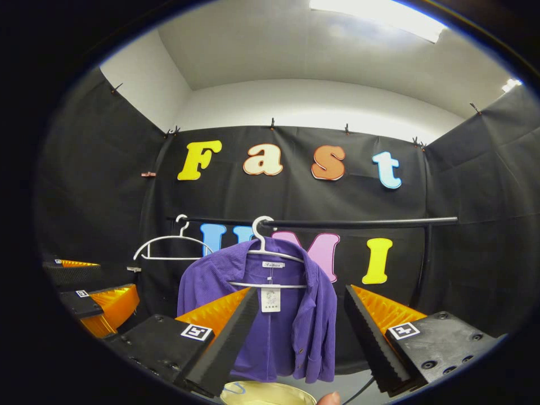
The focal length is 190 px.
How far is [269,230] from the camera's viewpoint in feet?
3.02

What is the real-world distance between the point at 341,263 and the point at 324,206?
35.4 cm

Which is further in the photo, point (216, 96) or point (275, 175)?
point (216, 96)

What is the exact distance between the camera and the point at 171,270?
0.90 meters

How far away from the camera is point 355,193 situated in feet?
3.01

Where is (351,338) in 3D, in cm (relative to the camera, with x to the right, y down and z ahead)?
(43.2, 92.5, 67.9)

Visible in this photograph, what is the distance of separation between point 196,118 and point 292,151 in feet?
4.42

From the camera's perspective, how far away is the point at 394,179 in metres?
0.90

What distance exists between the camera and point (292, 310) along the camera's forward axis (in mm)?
387

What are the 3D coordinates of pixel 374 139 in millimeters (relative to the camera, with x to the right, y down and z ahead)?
(714, -516, 1035)

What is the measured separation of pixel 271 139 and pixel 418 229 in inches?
45.24

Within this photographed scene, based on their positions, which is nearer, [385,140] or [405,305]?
[405,305]

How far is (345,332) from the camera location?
2.288 feet

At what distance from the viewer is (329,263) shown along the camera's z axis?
2.687ft

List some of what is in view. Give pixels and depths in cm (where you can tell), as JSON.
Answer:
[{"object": "shirt", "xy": [276, 315], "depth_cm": 38.4}, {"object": "hamper", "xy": [268, 394]}]

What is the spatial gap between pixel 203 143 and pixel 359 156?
1.05 metres

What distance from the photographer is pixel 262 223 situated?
16.83 inches

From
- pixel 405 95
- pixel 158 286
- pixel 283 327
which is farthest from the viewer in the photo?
pixel 405 95
